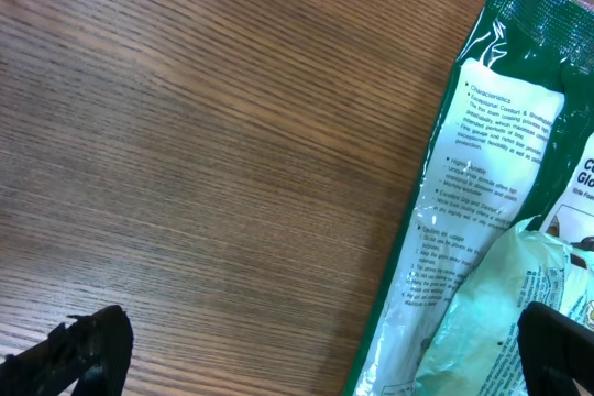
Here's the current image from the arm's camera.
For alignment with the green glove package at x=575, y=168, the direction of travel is right.
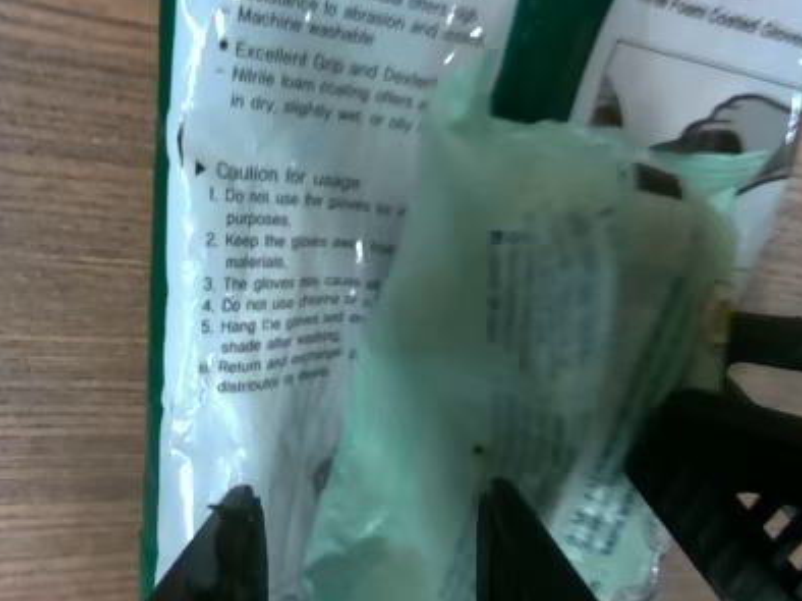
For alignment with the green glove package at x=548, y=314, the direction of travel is right.
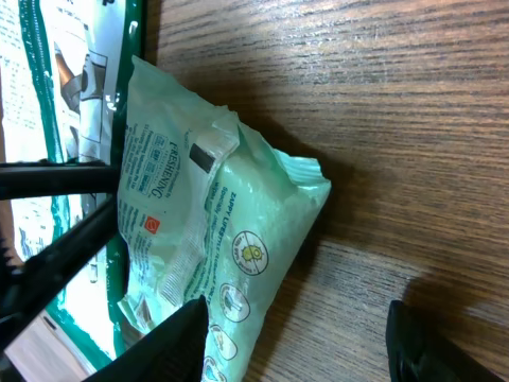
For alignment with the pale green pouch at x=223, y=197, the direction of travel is left.
